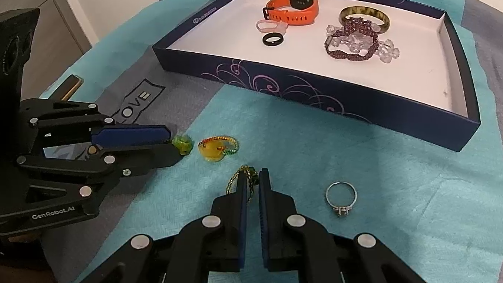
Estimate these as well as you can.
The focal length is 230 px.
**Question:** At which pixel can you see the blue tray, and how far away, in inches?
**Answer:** (323, 98), 5.9 in

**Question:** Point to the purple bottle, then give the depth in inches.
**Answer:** Can't see any purple bottle

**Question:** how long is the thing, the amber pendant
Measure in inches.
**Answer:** 1.1

